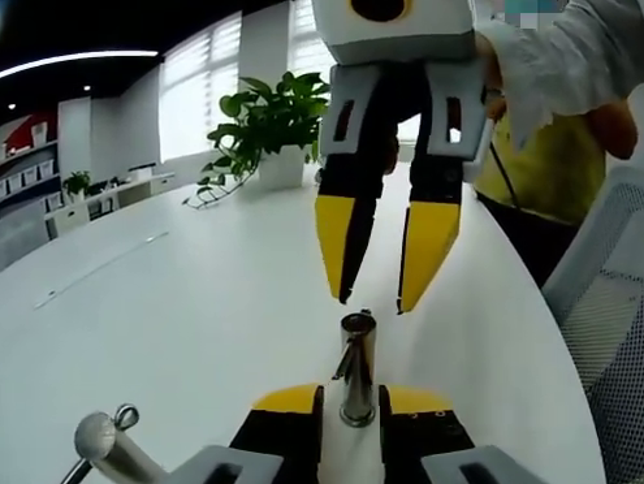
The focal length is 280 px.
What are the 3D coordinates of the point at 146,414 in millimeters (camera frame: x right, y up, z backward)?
(-108, -98, -115)

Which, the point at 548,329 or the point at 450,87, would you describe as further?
the point at 548,329

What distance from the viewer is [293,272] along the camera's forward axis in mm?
284

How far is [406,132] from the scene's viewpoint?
81.12 inches

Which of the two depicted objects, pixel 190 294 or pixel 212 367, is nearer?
pixel 212 367

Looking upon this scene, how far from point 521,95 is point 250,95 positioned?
73.4 centimetres

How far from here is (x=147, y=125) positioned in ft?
11.091

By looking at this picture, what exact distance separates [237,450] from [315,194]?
65.5 centimetres

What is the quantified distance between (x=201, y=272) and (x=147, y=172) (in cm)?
359.7

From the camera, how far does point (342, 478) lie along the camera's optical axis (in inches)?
3.43

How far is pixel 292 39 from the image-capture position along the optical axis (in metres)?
2.167

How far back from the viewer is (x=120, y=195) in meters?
2.939

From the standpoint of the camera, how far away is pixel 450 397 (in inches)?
4.83

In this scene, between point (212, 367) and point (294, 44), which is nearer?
point (212, 367)

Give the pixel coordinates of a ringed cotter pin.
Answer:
[122,418]

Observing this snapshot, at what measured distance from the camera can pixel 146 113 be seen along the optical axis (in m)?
3.332

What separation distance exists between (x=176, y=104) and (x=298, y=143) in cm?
347.7

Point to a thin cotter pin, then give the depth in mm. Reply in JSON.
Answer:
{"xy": [348, 359], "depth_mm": 97}

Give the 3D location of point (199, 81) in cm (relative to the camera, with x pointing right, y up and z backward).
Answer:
(-158.3, 205.2, -281.6)
